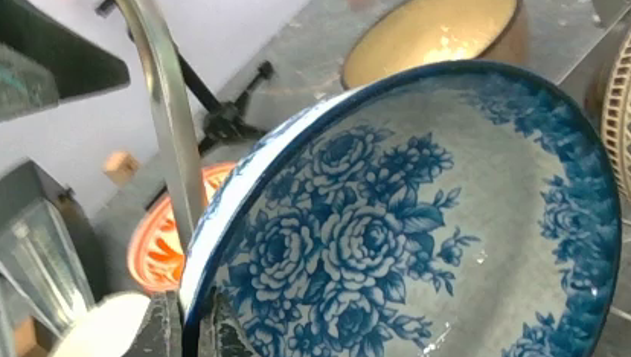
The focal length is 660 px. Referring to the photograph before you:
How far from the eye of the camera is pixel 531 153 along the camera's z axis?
174 mm

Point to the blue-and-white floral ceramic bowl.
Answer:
(412, 278)

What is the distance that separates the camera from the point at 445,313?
0.198m

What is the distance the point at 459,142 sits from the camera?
17.4cm

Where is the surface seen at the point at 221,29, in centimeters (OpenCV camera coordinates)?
(-12.1, -18.7, 84.0)

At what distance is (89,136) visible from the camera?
77.8 cm

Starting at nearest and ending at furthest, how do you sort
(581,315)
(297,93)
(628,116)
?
(581,315), (628,116), (297,93)

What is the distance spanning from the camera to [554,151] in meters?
0.173

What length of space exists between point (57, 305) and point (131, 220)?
0.485ft

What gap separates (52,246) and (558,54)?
44.0 cm

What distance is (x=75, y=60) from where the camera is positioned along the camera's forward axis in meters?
0.332

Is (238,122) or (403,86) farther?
(238,122)

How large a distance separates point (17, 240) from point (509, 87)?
54.4cm

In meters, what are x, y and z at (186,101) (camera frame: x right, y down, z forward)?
(-0.050, -0.029, 0.251)

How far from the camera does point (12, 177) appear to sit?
61.9 cm

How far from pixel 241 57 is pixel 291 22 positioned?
0.096 meters

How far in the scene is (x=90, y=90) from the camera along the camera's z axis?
0.335 m

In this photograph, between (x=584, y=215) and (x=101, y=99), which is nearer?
(x=584, y=215)
